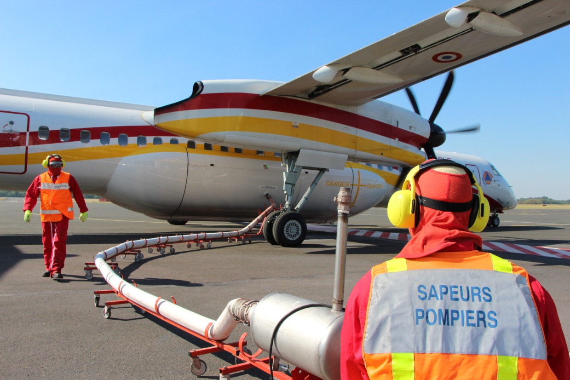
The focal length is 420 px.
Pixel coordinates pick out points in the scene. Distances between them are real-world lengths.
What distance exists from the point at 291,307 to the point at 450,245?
46.0 inches

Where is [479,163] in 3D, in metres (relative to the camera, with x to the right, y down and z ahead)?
(9.47, -1.29, 20.27)

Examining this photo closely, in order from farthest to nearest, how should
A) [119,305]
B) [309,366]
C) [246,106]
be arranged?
[246,106]
[119,305]
[309,366]

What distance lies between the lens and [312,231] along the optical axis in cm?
1697

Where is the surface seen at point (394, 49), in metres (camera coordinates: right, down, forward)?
(2.17, -2.77, 8.21)

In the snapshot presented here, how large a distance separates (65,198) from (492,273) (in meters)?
6.72

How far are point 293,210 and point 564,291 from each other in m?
6.13

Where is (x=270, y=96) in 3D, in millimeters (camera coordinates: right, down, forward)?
(-347, -2279, 10109)

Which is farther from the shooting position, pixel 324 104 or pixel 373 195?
pixel 373 195

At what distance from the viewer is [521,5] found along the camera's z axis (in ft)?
22.1

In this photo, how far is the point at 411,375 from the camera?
53.9 inches

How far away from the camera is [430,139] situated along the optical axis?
1225 centimetres

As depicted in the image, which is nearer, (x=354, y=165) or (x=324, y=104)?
(x=324, y=104)

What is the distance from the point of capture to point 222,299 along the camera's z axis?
5164mm

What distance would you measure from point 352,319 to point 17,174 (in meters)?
10.6

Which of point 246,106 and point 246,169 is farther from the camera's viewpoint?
point 246,169

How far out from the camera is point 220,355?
3.54 metres

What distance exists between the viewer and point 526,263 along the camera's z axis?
28.9ft

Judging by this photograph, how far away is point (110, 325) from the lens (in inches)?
166

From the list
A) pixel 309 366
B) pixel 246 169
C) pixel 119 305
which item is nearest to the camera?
pixel 309 366

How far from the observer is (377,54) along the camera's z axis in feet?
27.5

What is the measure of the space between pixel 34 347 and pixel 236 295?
239cm

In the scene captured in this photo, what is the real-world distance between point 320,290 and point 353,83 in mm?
5532
